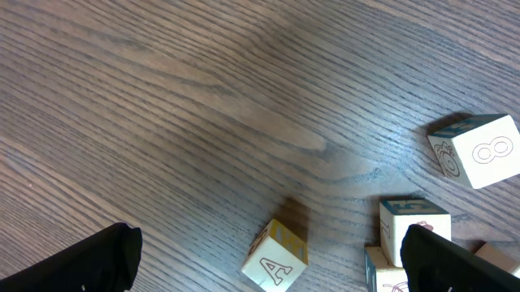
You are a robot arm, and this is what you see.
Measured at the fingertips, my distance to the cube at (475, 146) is 4.9 inches.
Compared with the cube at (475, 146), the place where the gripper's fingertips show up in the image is lower.
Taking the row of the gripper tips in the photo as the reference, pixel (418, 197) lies above it.
